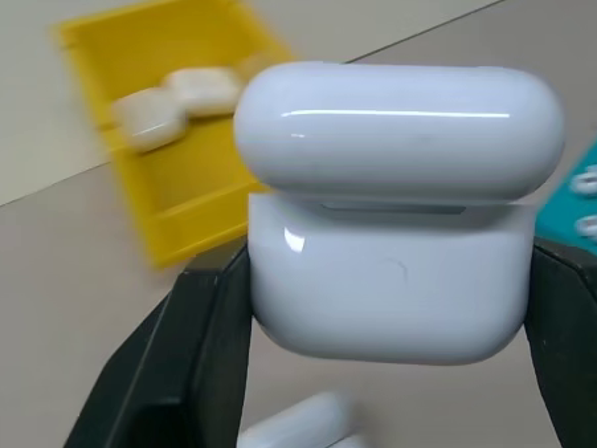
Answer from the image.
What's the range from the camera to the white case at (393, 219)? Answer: 83 millimeters
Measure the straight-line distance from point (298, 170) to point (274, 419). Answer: 163 millimeters
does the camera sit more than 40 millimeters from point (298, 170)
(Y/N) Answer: Y
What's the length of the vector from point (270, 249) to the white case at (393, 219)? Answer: 21 millimeters
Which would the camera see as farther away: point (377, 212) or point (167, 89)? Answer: point (167, 89)
